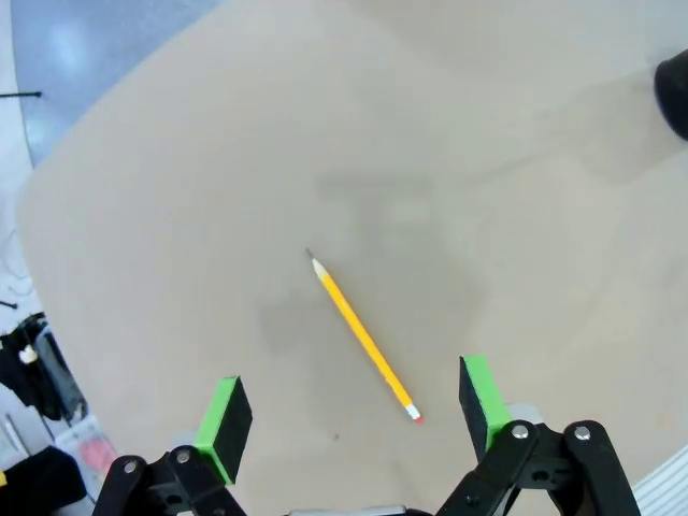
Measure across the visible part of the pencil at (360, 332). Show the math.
True span ≈ 16.4 cm
Edge pixels: (307, 250), (419, 422)
Apparent span = √((419 − 307)² + (422 − 250)²) = 205 px
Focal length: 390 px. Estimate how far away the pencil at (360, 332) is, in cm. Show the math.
Distance from the camera = focal length × true span ÷ apparent span = 390 × 16.4 ÷ 205 = 31.2 cm
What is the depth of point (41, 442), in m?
1.47
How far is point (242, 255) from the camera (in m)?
0.30
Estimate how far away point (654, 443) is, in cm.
26.9
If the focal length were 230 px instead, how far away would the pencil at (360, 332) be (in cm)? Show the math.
Distance from the camera = focal length × true span ÷ apparent span = 230 × 16.4 ÷ 205 = 18.4 cm
